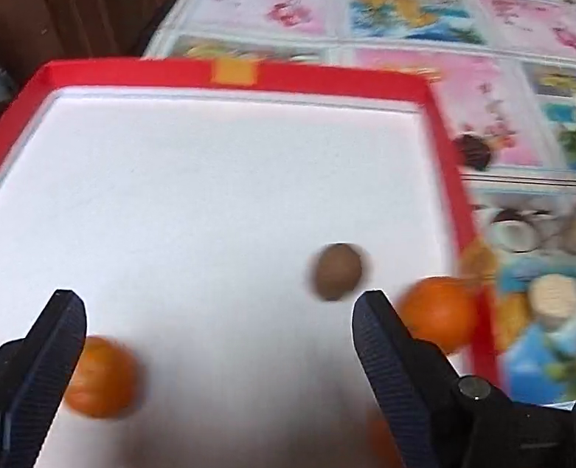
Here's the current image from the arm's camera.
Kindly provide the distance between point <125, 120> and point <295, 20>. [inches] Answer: 7.6
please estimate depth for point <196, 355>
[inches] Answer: 7.1
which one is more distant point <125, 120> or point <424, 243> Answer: point <125, 120>
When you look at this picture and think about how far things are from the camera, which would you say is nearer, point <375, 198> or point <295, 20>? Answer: point <375, 198>
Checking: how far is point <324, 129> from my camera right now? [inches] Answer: 10.6
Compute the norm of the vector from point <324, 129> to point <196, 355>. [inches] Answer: 6.1
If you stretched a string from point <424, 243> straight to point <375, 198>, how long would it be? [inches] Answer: 1.4
